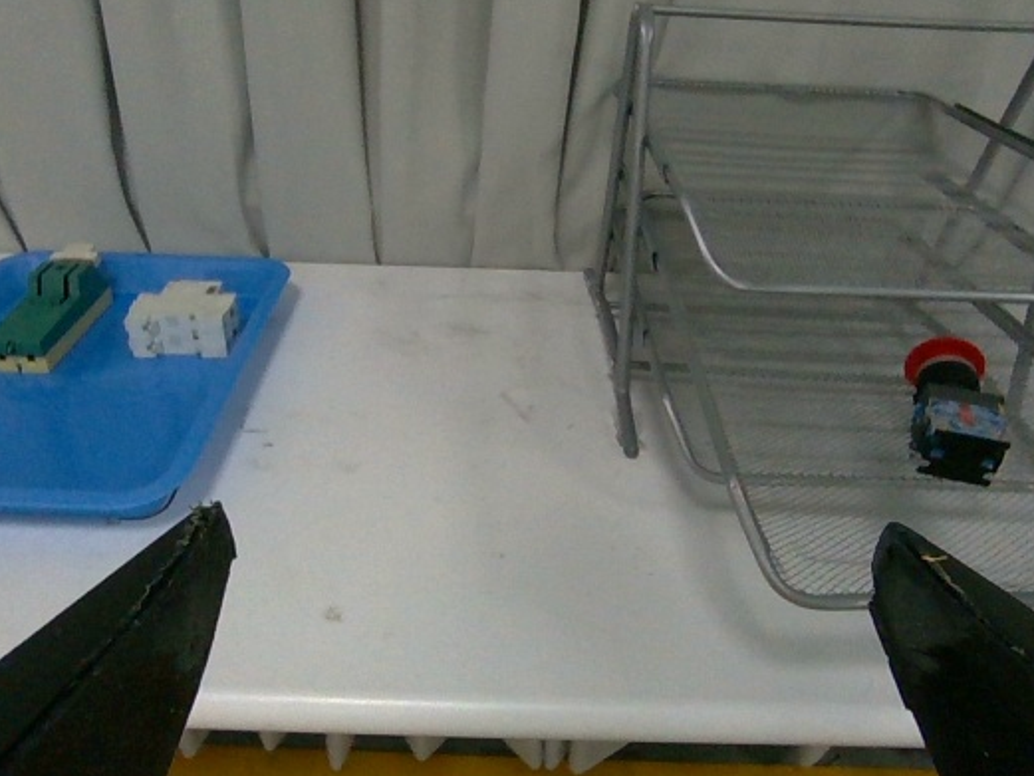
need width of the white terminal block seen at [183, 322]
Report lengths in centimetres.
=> about 8.7 centimeters
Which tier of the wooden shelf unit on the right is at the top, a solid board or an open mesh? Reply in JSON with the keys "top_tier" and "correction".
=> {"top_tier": "open mesh", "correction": "The shelf unit is metal wire, not wooden."}
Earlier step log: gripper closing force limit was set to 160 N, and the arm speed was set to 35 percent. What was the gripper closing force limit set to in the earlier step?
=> 160 N
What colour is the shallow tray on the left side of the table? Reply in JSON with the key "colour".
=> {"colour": "blue"}
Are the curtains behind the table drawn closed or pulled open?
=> The curtains are drawn closed.
